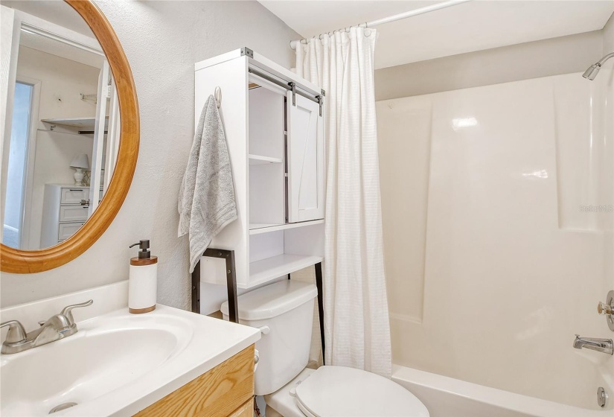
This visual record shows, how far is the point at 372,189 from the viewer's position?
1615mm

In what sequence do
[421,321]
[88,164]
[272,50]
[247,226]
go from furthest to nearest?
[421,321] → [272,50] → [247,226] → [88,164]

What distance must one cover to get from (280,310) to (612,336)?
5.19 ft

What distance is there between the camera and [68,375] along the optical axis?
812 mm

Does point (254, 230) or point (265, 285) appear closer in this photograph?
point (254, 230)

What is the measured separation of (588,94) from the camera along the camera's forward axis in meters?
1.80

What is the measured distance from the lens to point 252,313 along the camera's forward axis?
1.28 metres

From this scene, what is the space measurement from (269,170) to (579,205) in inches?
66.4

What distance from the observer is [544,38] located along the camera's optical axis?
195 cm

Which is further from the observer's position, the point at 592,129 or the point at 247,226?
the point at 592,129

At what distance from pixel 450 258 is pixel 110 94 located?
1959mm

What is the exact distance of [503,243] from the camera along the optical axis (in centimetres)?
197

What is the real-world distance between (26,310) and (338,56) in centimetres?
159

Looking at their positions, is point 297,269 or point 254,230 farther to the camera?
point 297,269

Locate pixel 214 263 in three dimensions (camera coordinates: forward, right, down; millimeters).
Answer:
(1268, -349, 207)

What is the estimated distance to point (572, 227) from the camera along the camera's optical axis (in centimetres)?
183

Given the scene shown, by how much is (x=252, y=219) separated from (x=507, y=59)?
6.15 ft

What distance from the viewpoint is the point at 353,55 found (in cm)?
166

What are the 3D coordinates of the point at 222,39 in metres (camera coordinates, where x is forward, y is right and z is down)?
(1.45, -0.37, -0.73)

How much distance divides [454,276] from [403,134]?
97 cm

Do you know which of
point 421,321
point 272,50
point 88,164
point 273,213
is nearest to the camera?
point 88,164

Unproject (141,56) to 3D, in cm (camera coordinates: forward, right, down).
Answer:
(111, -55, -50)

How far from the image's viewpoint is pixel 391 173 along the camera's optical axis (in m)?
2.29
